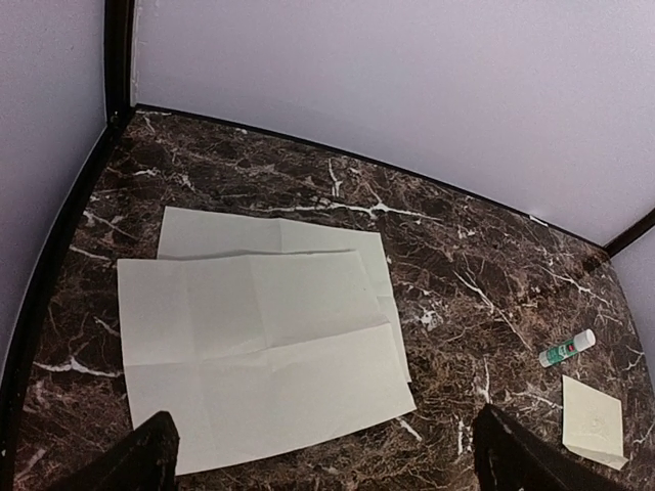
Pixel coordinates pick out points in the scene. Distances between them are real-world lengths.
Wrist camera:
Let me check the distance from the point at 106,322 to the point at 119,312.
approx. 15 mm

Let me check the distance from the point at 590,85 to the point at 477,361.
approx. 461 mm

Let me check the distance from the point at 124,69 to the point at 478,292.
approx. 566 mm

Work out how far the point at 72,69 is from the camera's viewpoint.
approx. 275 mm

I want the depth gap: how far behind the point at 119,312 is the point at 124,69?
approx. 99 mm

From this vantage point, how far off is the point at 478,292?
approx. 449 mm

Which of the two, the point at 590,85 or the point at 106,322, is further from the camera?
the point at 590,85

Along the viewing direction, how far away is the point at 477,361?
approx. 384 mm

